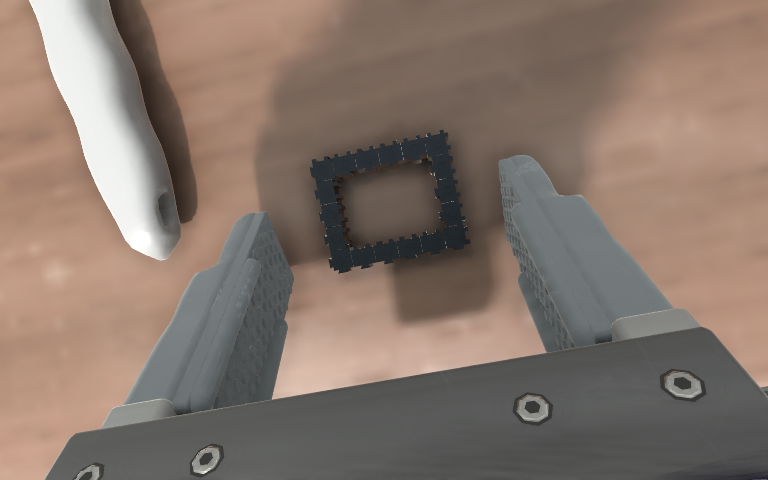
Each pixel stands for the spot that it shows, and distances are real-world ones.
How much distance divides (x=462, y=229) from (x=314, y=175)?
54mm

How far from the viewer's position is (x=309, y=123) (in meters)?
0.17

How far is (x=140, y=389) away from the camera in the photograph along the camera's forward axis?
0.09m

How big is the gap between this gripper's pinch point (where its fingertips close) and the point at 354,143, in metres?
0.03

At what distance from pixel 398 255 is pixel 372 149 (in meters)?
0.04

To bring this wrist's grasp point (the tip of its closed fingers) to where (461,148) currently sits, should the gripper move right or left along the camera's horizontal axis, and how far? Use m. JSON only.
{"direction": "right", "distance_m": 0.025}

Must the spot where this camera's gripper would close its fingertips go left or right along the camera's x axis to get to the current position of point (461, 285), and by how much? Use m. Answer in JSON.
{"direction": "right", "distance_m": 0.025}

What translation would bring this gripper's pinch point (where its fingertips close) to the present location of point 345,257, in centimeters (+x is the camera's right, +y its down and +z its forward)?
(-1.5, 1.1, 0.7)

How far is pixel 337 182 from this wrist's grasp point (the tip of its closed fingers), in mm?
25

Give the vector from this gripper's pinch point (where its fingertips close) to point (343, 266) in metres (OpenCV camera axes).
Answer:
(-0.015, 0.014, 0.007)

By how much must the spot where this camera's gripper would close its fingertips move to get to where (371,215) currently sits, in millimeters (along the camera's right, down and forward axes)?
(-6, -3, 14)

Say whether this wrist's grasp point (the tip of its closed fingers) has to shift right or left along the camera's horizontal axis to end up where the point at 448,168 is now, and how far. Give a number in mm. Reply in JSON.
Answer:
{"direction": "right", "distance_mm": 20}

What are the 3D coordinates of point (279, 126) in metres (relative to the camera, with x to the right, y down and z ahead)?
(-0.038, -0.041, 0.171)

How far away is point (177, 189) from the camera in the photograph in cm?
17.5

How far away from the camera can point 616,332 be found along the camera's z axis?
0.253 ft

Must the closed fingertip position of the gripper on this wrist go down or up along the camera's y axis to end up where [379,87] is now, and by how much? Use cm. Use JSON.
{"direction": "up", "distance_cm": 4.8}

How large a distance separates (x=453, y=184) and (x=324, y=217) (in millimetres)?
45

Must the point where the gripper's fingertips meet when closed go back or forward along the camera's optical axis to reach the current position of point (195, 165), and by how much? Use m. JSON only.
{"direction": "forward", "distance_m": 0.021}

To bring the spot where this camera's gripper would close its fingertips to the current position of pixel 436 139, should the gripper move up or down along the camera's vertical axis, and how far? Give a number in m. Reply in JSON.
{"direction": "up", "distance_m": 0.028}

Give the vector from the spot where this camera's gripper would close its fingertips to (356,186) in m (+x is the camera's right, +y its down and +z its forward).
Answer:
(-0.011, -0.014, 0.015)
